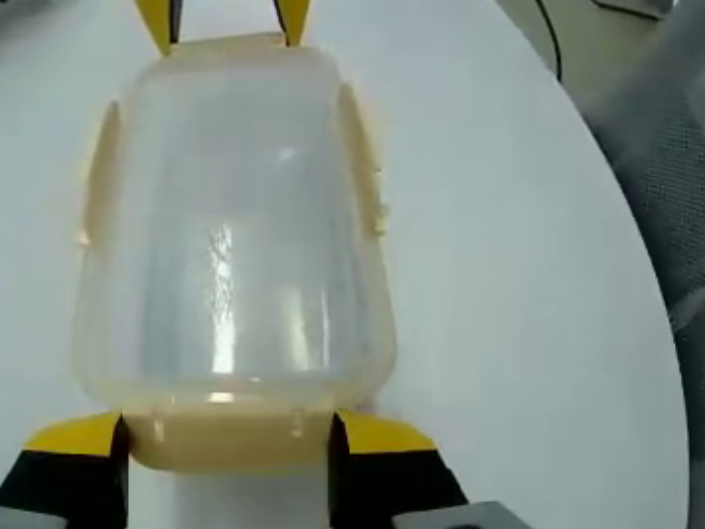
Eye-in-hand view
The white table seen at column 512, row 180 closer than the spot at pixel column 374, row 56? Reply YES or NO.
YES
